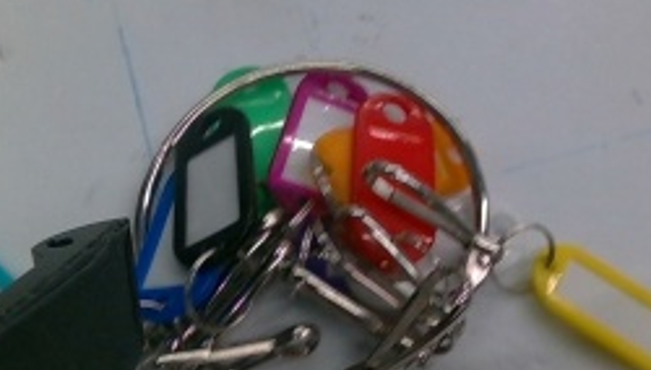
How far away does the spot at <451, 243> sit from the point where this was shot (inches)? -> 5.5
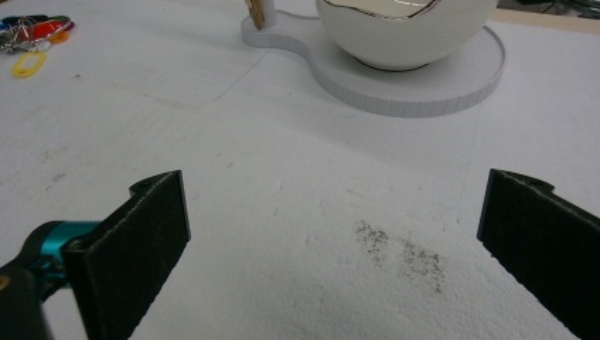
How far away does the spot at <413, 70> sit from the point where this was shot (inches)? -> 9.9
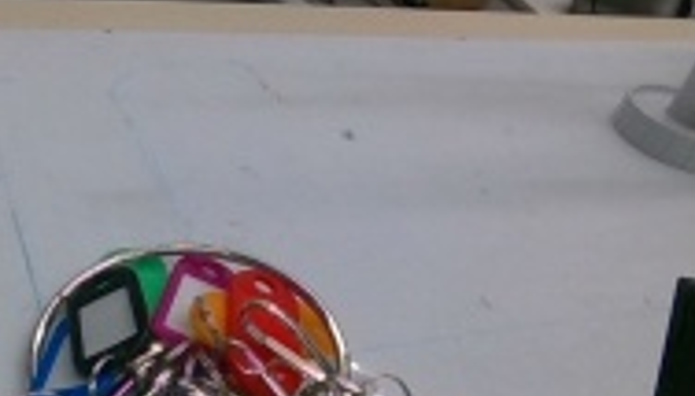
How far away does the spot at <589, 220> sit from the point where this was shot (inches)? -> 13.5
